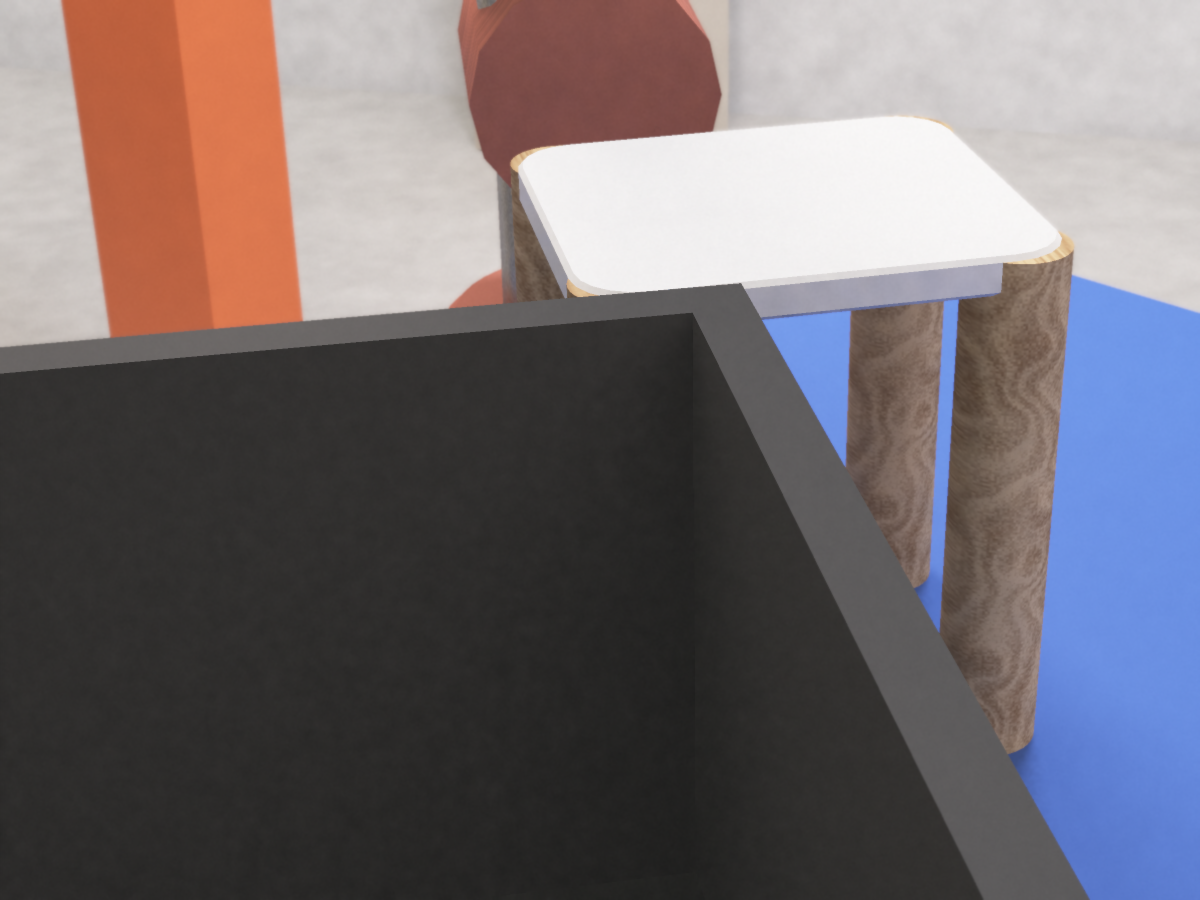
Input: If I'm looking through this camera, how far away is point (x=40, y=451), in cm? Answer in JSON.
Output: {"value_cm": 34.1}
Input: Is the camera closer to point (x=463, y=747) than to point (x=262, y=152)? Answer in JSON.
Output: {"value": true}
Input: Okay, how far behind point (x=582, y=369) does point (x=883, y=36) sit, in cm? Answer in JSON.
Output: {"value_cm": 276.0}
